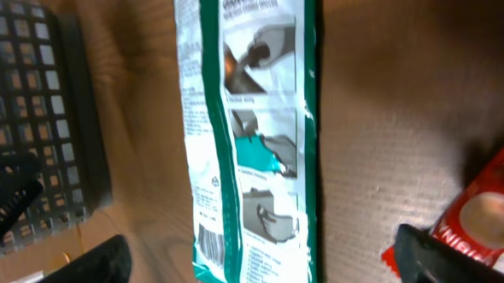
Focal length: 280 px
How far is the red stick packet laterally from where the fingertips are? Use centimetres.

Right: 7.9 centimetres

